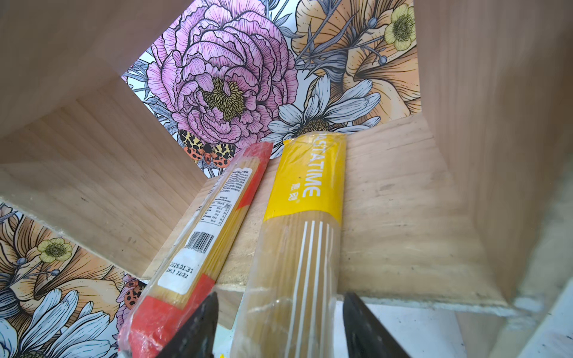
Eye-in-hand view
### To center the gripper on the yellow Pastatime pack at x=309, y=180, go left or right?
Easy: right.

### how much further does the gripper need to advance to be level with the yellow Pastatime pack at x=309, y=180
4.1 in more.

